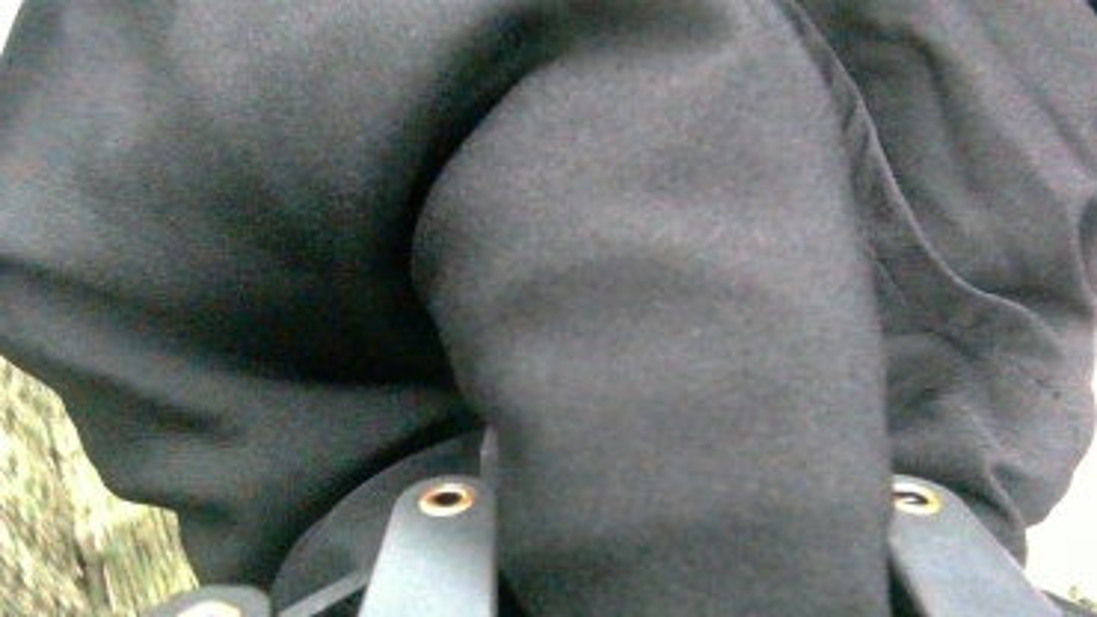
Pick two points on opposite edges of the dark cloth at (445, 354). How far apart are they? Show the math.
Physical span ≈ 20.2 cm
Endpoints: (7, 354), (1092, 354)
Span in pixels = 1092 - 7 = 1085 px
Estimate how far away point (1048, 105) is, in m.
0.128
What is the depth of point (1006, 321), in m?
0.118
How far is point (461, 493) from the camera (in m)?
0.085
